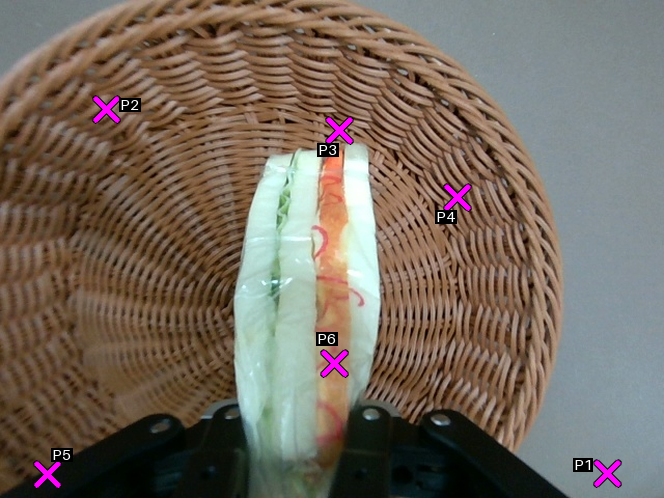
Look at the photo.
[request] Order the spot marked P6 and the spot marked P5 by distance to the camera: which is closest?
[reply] the spot marked P5
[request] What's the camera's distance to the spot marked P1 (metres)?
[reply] about 0.277 m
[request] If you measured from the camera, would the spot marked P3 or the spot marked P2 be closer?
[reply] the spot marked P2
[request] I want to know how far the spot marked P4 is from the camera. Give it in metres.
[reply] about 0.212 m
